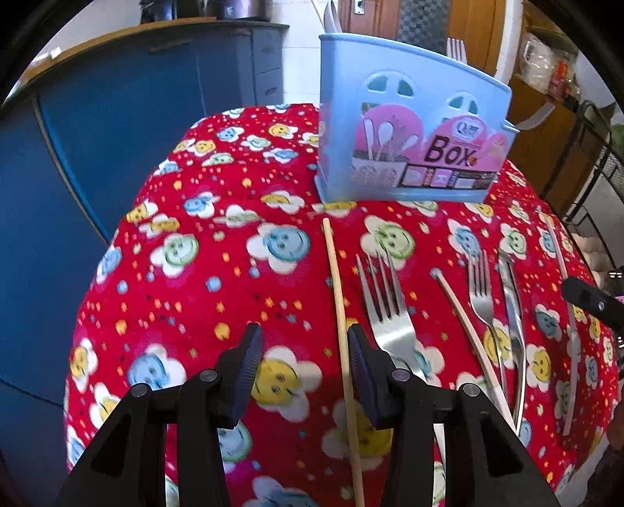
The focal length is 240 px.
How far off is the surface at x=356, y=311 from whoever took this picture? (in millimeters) 138 mm
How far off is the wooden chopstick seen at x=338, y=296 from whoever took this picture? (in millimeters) 136 mm
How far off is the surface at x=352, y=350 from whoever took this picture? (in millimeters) 107 mm
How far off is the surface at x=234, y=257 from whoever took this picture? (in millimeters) 149 mm
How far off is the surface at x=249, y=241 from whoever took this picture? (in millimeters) 153 mm
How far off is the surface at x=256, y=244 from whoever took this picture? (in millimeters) 151 mm
